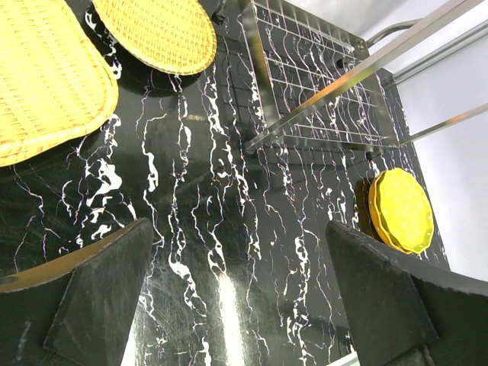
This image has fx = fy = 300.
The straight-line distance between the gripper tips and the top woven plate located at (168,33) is 39cm.
